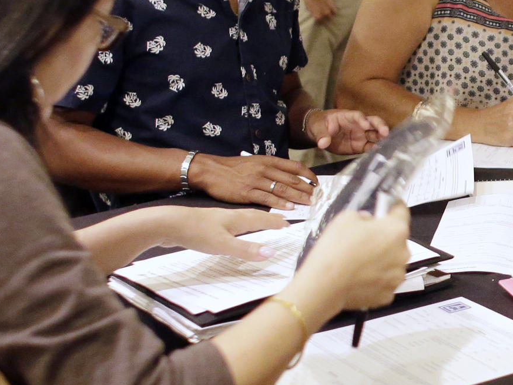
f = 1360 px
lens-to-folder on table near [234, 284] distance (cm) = 122
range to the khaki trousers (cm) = 309
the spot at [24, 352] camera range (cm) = 87
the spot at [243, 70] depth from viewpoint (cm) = 168
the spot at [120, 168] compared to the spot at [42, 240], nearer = spot at [42, 240]
